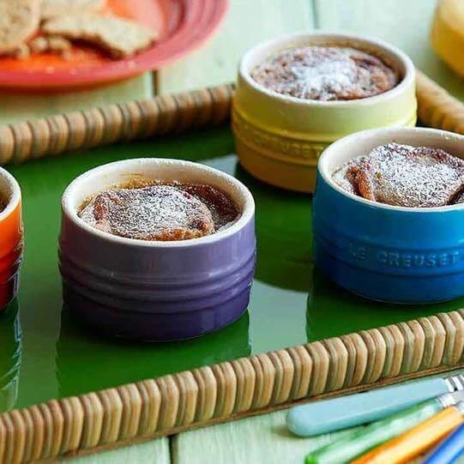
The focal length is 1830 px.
**How far does the camera sit from the purple ramekin near [157, 266] in cm?**
In this image, the depth of the purple ramekin near [157, 266] is roughly 82.2 cm.

**What is the direct line distance between the yellow glazed pottery near [310, 123] and the purple ramekin near [157, 266] in cm?**
Measured in 3D, the distance from the yellow glazed pottery near [310, 123] to the purple ramekin near [157, 266] is 17.3 cm.

**In three-dimensional space, how far apart are the flatbread cracker near [104, 33] and the teal cutlery handle near [360, 407] in cm?**
In the real scene, the flatbread cracker near [104, 33] and the teal cutlery handle near [360, 407] are separated by 42.1 cm, point to point.

**Give me the range from the camera to the yellow glazed pottery near [310, 123]. Use cm.**
The yellow glazed pottery near [310, 123] lies at roughly 96.0 cm from the camera.

**I'm trying to tell which is farther from the camera, the teal cutlery handle near [360, 407] or the flatbread cracker near [104, 33].**
From the camera's viewpoint, the farther of the teal cutlery handle near [360, 407] and the flatbread cracker near [104, 33] is the flatbread cracker.

**How much distance lies between the ramekin rim near [159, 244] and pixel [219, 109], point to point in cm?**
Going straight from the ramekin rim near [159, 244] to pixel [219, 109] covers 24.4 cm.

**Estimate how far from the lens the ramekin rim near [159, 244] is. Use cm.**
The distance between the lens and the ramekin rim near [159, 244] is 81.8 cm.

**please estimate depth for pixel [36, 96]
Use cm.**
Measured from the camera, pixel [36, 96] is 113.2 cm away.

